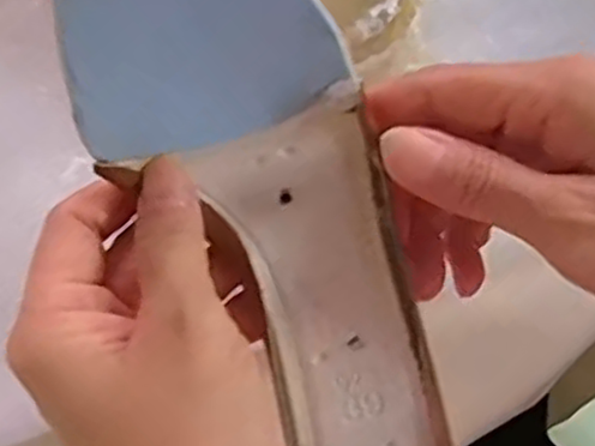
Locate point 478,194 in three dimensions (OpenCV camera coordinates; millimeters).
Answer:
(48, -7, 226)

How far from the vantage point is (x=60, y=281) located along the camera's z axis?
0.217m

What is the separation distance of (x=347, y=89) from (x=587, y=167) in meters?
0.067

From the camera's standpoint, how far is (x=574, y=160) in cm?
22.5

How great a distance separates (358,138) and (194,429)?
0.100 m

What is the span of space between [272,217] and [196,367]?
6.6cm

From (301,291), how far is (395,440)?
0.060m

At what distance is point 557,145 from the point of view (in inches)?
8.95

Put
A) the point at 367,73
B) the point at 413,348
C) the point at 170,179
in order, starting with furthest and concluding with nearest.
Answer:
the point at 367,73, the point at 413,348, the point at 170,179

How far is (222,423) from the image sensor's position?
19.6cm

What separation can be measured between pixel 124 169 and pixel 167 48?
44mm

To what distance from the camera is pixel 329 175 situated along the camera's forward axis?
250 millimetres

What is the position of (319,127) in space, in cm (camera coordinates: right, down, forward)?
(0.6, -2.8, 24.6)

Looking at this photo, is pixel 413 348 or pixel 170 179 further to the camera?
pixel 413 348

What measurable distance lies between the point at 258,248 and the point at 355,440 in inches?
2.75

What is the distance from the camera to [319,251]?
252 mm

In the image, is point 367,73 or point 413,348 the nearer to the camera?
point 413,348

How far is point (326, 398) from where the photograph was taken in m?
0.256

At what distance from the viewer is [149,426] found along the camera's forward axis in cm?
19.2

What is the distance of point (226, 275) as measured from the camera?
247mm

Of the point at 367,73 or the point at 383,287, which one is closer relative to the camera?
the point at 383,287

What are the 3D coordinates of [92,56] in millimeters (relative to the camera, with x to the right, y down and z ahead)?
(-48, -38, 190)

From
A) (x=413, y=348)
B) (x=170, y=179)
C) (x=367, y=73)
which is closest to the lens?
(x=170, y=179)
